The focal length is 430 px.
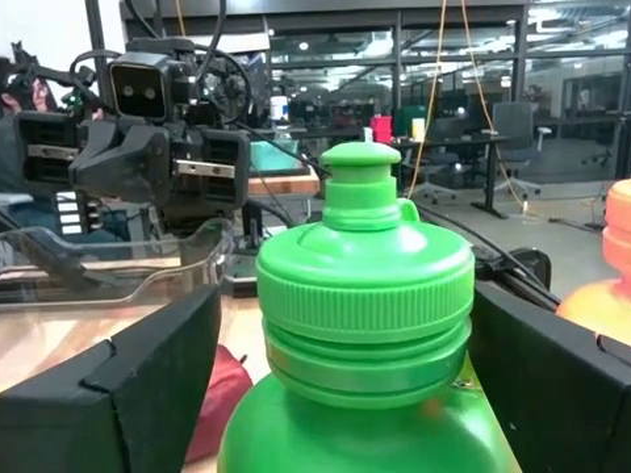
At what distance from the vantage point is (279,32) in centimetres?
436.8

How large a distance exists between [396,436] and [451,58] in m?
4.971

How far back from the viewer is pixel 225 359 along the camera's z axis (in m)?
0.280

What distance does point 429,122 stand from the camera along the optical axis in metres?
3.997

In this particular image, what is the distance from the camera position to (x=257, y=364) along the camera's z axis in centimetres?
37.6

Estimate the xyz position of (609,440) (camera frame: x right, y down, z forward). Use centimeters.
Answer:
(4.3, 3.0, 6.3)

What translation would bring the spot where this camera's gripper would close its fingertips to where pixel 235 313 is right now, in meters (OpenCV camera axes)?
(-0.099, 0.068, 0.373)

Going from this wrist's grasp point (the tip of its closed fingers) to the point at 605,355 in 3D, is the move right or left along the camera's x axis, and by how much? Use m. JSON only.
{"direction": "right", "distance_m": 0.037}

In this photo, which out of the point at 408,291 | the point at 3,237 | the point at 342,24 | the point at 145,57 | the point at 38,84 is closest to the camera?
the point at 408,291

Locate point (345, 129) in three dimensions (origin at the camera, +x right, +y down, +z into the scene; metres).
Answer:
(0.311, -1.134, 4.531)

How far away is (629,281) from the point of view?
142mm

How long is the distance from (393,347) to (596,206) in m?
4.774

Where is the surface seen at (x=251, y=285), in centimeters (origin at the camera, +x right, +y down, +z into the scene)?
(-7.7, 5.9, 51.3)

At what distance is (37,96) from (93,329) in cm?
144.6

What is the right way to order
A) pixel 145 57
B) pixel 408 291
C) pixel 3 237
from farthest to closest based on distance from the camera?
pixel 3 237 > pixel 145 57 > pixel 408 291

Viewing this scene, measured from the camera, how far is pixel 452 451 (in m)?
0.090

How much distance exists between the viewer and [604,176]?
464.5 centimetres

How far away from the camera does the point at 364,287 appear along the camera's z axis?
0.259 feet

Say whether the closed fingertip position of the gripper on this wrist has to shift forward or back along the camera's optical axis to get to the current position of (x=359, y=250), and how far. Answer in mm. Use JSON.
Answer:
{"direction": "back", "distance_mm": 24}

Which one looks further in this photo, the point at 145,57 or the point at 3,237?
the point at 3,237

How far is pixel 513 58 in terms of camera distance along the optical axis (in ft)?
14.679

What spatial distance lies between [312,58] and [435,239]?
4.723 metres

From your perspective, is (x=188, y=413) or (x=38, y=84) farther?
(x=38, y=84)

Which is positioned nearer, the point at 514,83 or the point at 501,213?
the point at 501,213

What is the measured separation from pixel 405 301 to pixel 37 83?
184.6 cm

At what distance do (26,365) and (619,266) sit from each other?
456mm

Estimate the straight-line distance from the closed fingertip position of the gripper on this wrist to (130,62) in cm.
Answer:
30.8
